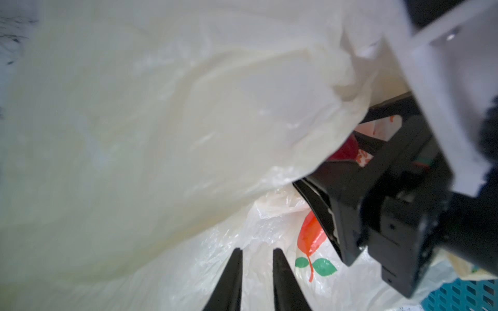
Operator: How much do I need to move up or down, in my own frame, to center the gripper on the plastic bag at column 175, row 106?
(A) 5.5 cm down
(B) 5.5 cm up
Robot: (B) 5.5 cm up
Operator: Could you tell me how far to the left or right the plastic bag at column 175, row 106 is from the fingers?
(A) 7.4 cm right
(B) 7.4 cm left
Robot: (B) 7.4 cm left
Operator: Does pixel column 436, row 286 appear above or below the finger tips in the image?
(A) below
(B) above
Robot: (A) below
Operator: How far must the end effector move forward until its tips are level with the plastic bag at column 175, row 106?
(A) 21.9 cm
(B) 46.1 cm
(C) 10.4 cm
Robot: (C) 10.4 cm
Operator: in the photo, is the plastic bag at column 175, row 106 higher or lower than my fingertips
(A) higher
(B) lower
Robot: (A) higher
